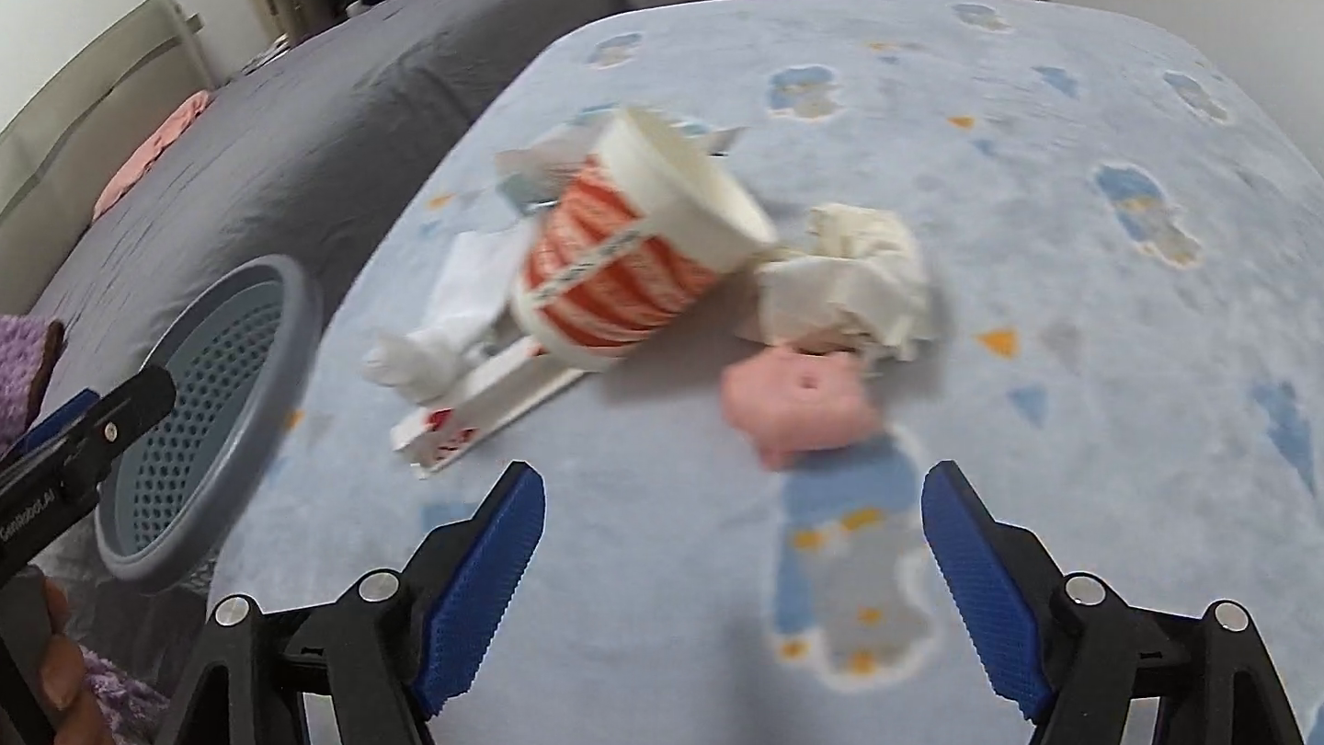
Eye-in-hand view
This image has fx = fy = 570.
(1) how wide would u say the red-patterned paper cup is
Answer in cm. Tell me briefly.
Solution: The width across the red-patterned paper cup works out to 5.7 centimetres.
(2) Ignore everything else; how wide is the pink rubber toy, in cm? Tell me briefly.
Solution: To fit around the pink rubber toy, the fingers should spread 4.4 centimetres.
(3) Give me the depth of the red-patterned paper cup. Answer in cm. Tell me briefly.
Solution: The estimated depth of the red-patterned paper cup from the camera is 16.6 centimetres.
